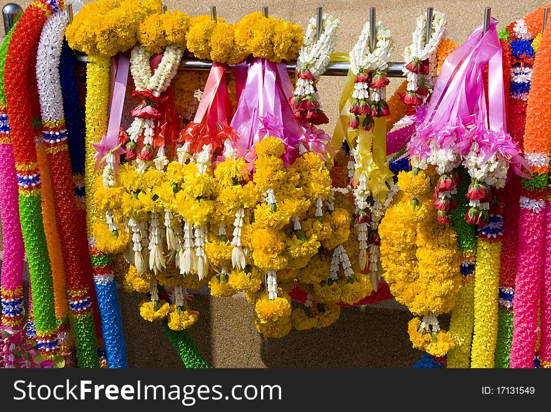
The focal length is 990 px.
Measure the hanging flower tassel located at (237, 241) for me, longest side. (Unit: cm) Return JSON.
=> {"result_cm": 10}
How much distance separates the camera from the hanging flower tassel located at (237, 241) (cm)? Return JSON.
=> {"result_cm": 169}
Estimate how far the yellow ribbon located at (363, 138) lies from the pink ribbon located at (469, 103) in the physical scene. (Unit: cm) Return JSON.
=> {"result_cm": 19}
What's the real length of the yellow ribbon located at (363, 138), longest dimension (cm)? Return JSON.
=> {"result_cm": 25}
